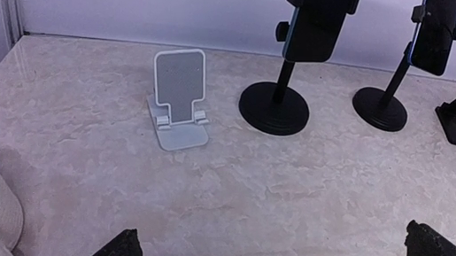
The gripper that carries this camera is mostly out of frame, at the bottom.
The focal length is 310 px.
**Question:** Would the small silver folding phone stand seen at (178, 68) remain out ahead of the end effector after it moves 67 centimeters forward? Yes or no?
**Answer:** no

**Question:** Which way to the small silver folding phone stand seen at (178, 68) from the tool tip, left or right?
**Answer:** Confirmed: left.

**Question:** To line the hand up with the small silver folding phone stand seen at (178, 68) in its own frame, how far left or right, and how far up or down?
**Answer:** Shift 11.2 centimeters left and 4.7 centimeters down.

